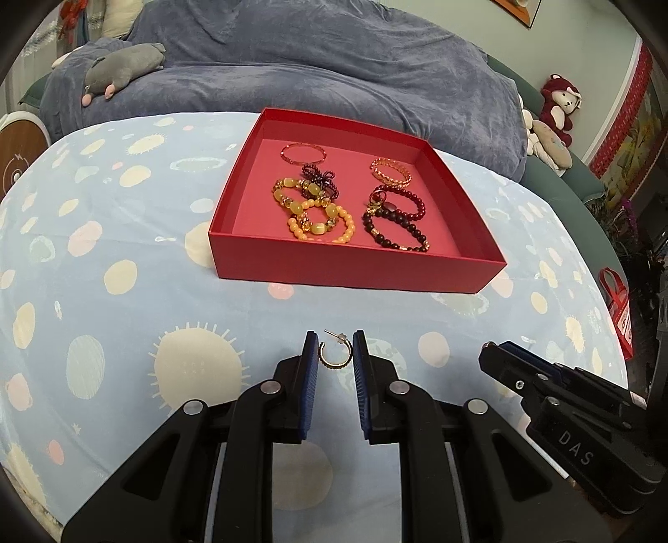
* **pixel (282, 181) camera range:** 0.258 m
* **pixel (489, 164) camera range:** 0.910 m
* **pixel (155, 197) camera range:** 0.213 m
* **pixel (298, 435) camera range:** 0.066 m
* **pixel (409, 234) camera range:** 0.262 m
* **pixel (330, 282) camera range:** 0.196 m
